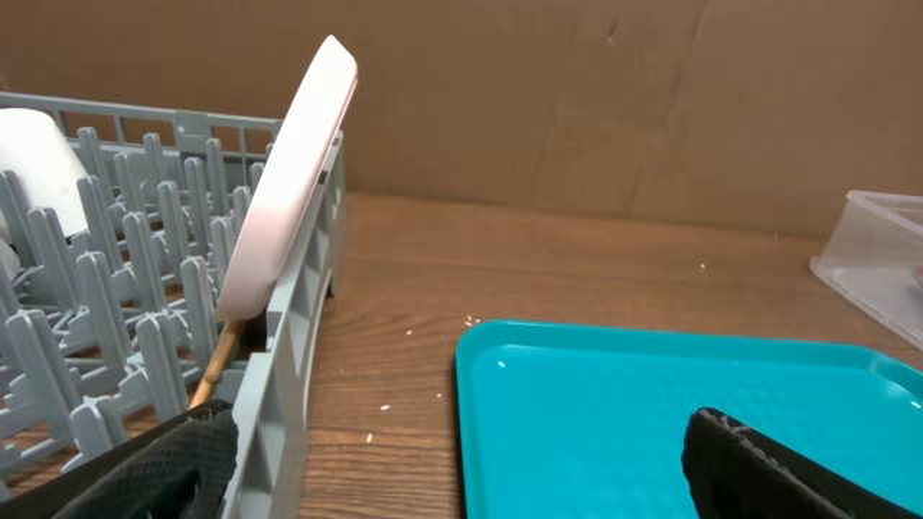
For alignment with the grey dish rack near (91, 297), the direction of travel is left.
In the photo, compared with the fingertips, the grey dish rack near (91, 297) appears higher.
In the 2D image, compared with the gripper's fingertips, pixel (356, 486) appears lower.
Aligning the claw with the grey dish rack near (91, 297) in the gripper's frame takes 212 millimeters to the left and 64 millimeters down.
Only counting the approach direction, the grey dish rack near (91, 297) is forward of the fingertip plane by 157 millimeters.
